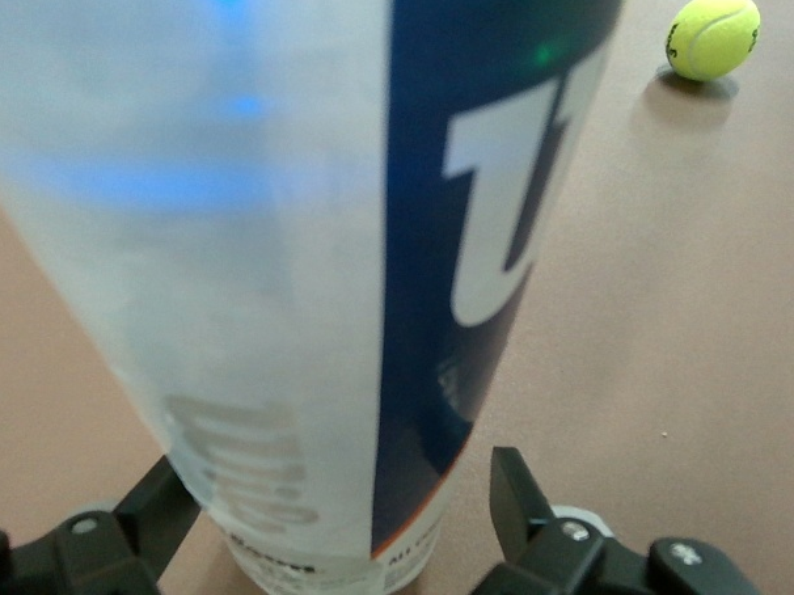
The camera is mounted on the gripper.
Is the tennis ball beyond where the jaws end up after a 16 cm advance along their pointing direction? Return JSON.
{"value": true}

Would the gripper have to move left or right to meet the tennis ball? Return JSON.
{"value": "right"}

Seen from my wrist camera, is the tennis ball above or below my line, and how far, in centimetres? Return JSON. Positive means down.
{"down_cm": -24.1}

